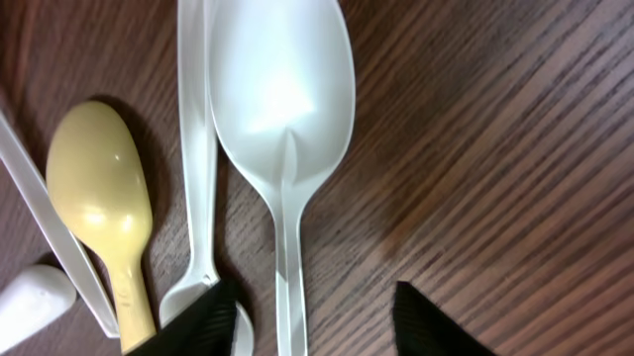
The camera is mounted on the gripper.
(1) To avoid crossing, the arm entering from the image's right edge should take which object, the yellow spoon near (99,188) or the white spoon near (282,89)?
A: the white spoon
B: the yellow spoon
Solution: A
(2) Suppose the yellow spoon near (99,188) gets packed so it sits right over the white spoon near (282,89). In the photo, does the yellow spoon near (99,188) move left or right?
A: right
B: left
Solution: A
